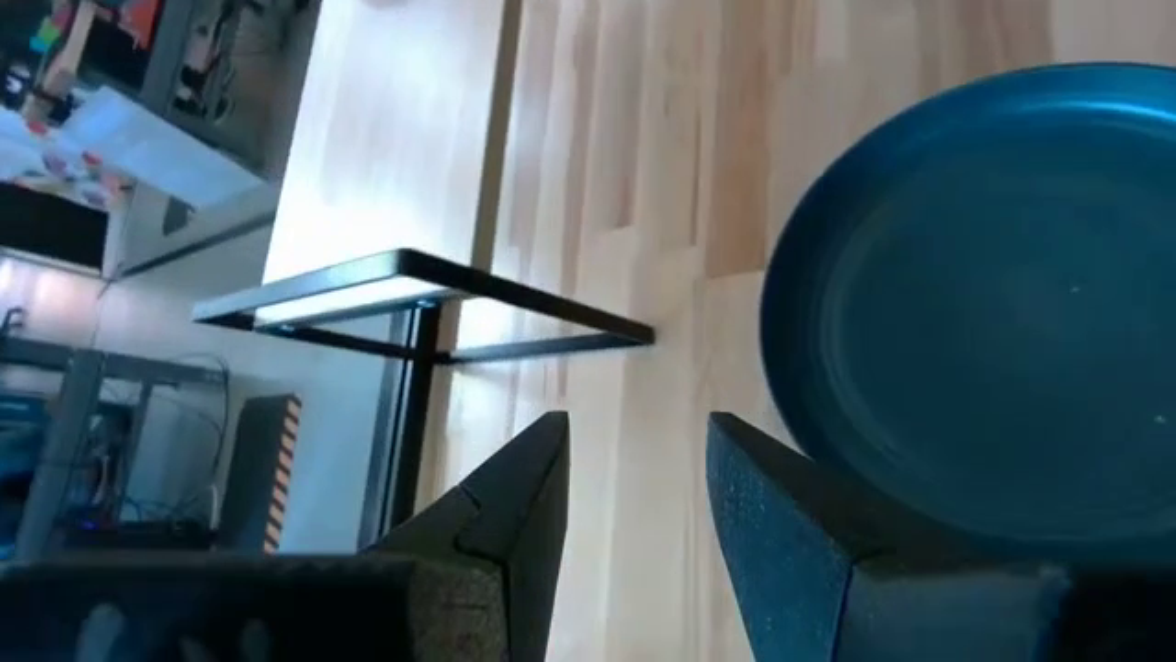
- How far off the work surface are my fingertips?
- around 20.6 cm
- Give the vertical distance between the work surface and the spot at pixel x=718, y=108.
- around 0.0 cm
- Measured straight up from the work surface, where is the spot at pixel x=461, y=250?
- around 14.7 cm
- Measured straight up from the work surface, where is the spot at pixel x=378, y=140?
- around 14.7 cm
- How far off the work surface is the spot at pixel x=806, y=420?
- around 2.4 cm
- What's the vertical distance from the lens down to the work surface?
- around 30.1 cm
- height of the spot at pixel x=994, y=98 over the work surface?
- around 2.7 cm
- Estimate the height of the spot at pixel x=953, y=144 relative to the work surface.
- around 1.7 cm
